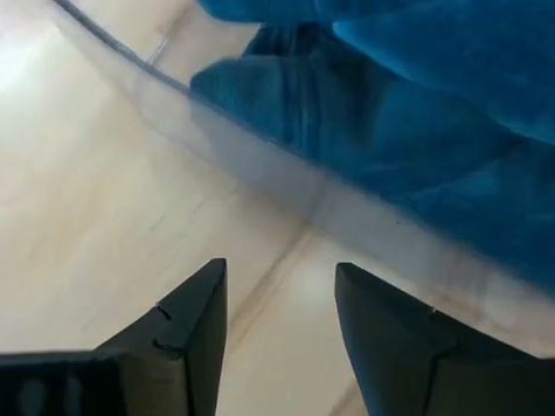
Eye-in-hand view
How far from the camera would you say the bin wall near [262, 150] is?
18.8 cm
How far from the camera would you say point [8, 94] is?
18.2 cm
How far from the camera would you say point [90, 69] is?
18.9 cm
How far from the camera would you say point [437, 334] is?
6.7 cm
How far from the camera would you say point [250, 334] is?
16.6 cm
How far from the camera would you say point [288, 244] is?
17.7 cm
